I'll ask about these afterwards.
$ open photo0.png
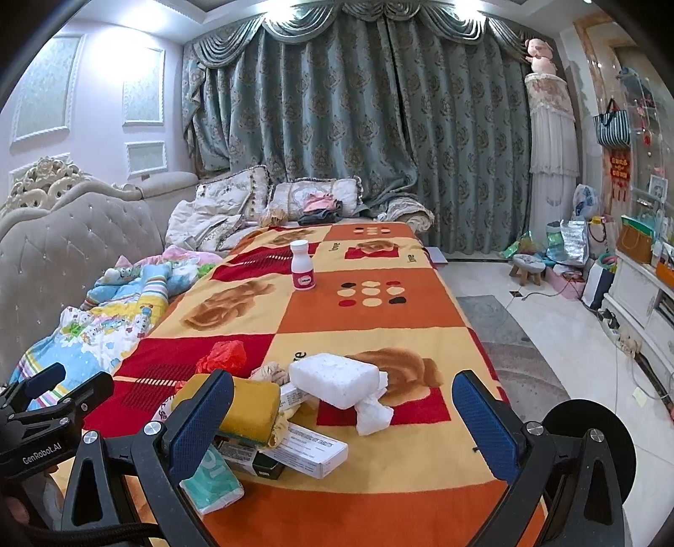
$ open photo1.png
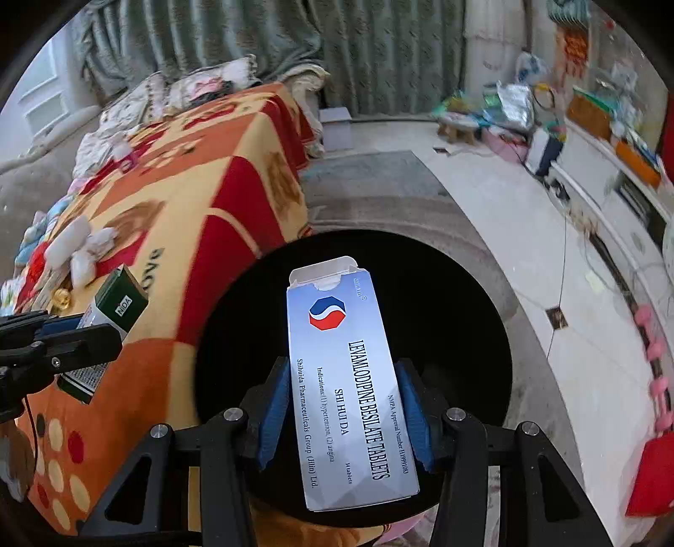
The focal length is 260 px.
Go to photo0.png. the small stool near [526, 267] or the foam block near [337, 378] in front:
The foam block
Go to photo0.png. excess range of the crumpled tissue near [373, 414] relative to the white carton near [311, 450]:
4.1 centimeters
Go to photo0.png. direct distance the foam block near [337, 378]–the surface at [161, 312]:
76.0 centimeters
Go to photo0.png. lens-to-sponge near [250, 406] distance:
20.1 centimeters
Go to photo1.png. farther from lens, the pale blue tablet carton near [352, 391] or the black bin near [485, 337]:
The black bin
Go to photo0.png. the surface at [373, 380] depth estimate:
24.8 centimeters
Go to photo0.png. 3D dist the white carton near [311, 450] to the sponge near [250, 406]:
6.7 centimeters
